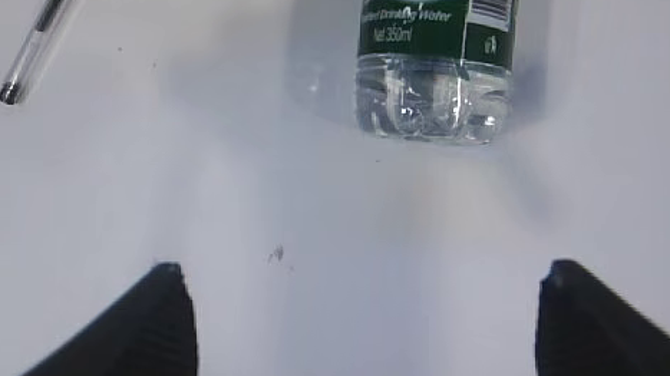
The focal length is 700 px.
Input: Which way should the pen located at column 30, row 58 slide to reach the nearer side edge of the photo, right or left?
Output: left
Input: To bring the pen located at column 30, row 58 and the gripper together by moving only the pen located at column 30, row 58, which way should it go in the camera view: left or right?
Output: right
